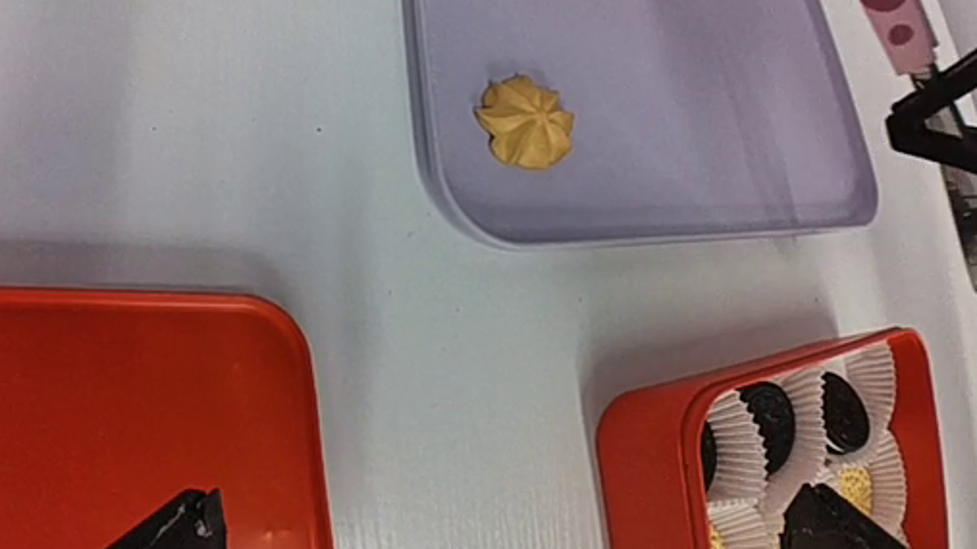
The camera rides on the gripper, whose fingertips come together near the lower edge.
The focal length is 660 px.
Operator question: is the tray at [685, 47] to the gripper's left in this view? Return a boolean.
false
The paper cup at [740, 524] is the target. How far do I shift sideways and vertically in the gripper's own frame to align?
4.1 inches right / 5.9 inches down
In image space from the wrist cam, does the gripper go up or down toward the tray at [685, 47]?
up
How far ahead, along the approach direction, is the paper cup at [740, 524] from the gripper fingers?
4.2 inches
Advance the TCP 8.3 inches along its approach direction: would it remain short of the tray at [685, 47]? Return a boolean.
true
